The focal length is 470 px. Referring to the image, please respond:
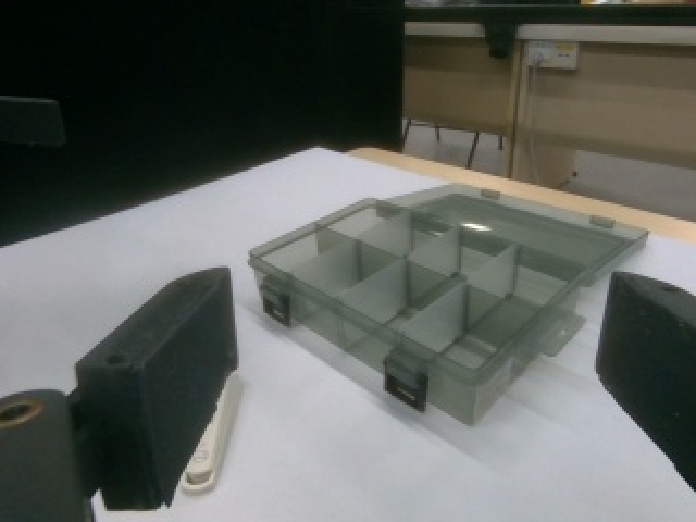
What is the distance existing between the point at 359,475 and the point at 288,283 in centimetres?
13.3

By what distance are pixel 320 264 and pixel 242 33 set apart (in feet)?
2.858

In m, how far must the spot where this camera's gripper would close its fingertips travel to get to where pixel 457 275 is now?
0.269

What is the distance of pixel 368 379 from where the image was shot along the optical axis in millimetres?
282

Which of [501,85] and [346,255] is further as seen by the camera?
[501,85]

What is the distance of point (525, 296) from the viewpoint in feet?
1.100

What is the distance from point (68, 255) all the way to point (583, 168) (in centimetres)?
239.3

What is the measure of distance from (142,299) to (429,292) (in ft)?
0.743

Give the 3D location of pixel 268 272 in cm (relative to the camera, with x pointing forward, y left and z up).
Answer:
(33.0, 5.4, -0.8)

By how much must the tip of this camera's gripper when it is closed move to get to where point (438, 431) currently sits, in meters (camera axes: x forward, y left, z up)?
(0.132, -0.032, -0.082)

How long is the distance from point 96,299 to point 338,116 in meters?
1.053

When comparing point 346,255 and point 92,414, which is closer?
point 92,414

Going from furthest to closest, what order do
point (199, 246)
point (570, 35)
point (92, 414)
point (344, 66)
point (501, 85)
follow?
point (501, 85) → point (570, 35) → point (344, 66) → point (199, 246) → point (92, 414)

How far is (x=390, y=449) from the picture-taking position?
23.7cm

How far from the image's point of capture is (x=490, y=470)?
0.725 feet

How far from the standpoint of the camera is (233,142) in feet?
3.534

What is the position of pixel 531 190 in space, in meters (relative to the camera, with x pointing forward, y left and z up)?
(0.567, -0.225, 0.086)

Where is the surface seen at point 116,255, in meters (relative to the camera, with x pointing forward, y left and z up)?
(0.449, 0.214, 0.005)

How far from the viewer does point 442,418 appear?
0.251m

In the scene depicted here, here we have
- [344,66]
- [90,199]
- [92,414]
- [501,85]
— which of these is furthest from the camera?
[501,85]

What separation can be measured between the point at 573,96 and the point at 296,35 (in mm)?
983

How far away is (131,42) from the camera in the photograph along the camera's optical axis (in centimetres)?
85.5

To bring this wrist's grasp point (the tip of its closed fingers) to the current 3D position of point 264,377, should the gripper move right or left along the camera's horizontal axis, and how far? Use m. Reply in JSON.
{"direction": "left", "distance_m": 0.065}

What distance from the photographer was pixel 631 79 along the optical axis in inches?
55.22

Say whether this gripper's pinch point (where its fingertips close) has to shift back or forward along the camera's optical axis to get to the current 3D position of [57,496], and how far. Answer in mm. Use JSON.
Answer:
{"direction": "back", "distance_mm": 63}

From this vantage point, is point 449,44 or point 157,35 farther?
point 449,44

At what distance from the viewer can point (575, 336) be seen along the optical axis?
0.300 meters
